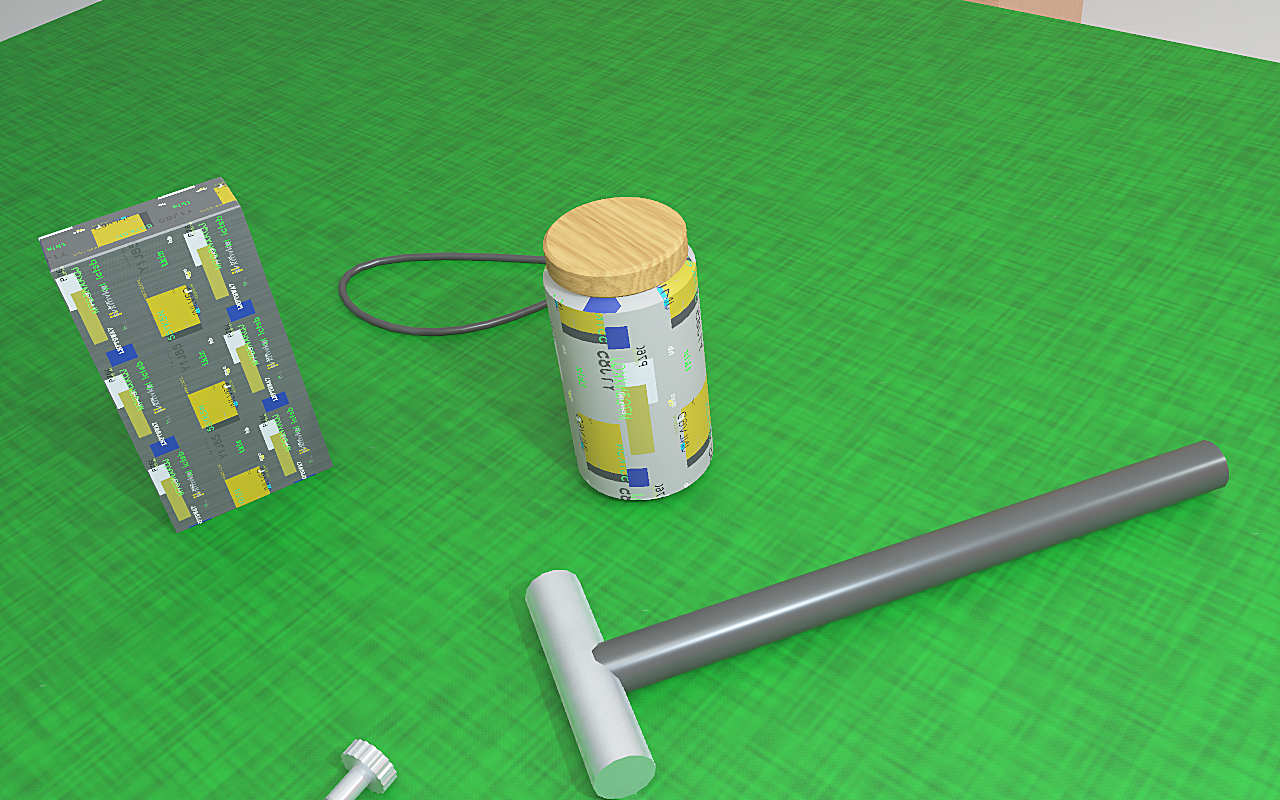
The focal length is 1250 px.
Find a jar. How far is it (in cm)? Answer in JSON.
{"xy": [629, 346], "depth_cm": 58.1}
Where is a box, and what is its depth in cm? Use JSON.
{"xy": [191, 349], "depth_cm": 61.8}
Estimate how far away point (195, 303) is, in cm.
60.6
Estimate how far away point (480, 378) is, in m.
0.748
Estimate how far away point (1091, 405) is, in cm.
67.1
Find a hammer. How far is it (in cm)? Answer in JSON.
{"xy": [819, 600], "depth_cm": 55.9}
